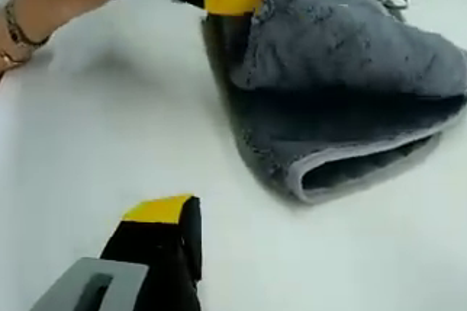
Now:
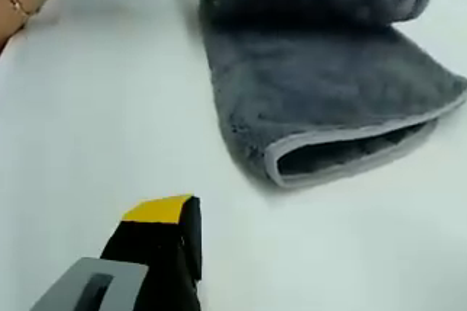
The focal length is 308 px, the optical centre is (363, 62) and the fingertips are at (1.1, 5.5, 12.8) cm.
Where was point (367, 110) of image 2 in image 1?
[378, 126]
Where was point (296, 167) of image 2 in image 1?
[317, 183]
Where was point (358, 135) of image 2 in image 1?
[372, 151]
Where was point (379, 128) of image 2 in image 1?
[390, 143]
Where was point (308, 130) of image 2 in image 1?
[326, 147]
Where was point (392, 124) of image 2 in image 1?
[402, 138]
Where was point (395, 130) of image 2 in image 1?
[404, 144]
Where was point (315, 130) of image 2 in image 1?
[332, 147]
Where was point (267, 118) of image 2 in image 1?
[287, 138]
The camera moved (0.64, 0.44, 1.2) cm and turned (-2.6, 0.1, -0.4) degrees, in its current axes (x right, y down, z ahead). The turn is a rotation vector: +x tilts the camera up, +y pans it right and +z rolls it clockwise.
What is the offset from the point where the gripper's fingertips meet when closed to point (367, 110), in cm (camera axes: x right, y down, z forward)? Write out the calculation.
Match in image 1: (378, 126)
Lens distortion: small
Without the rotation = (378, 126) rotated by (2.6, -0.1, 0.4) degrees = (377, 112)
Disparity in x = 377 - 367 = 10 px
Pixels from centre = 377 - 363 = 14 px
Depth = (focal length * move right - pixels from centre * move ahead) / disparity = (308 * 0.64 - 14 * 1.2) / 10 = (197.12 - 16.8) / 10 = 180.32 / 10 = 18.0 cm
Right of the camera = (x - centre x) * depth / focal length = (367 - 363) * 18.0 / 308 = 0.2 cm
Down from the camera = (y - centre y) * depth / focal length = (110 - 62) * 18.0 / 308 = 2.8 cm
From the fingertips = (right, down, depth) - fingertips = (0.2, 2.8, 18.0) - (1.1, 5.5, 12.8) = (-0.9, -2.7, 5.2) cm
If I closed now, would that point be between the fingertips? no
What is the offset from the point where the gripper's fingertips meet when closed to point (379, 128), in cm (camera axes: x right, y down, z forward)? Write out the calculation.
Match in image 1: (390, 143)
Lens distortion: small
Without the rotation = (390, 143) rotated by (2.6, -0.1, 0.4) degrees = (389, 128)
Disparity in x = 389 - 379 = 10 px
Pixels from centre = 389 - 363 = 26 px
Depth = (focal length * move right - pixels from centre * move ahead) / disparity = (308 * 0.64 - 26 * 1.2) / 10 = (197.12 - 31.2) / 10 = 165.92 / 10 = 16.6 cm
Right of the camera = (x - centre x) * depth / focal length = (379 - 363) * 16.6 / 308 = 0.9 cm
Down from the camera = (y - centre y) * depth / focal length = (128 - 62) * 16.6 / 308 = 3.6 cm
From the fingertips = (right, down, depth) - fingertips = (0.9, 3.6, 16.6) - (1.1, 5.5, 12.8) = (-0.2, -1.9, 3.8) cm
If I closed now, would that point be between the fingertips? no
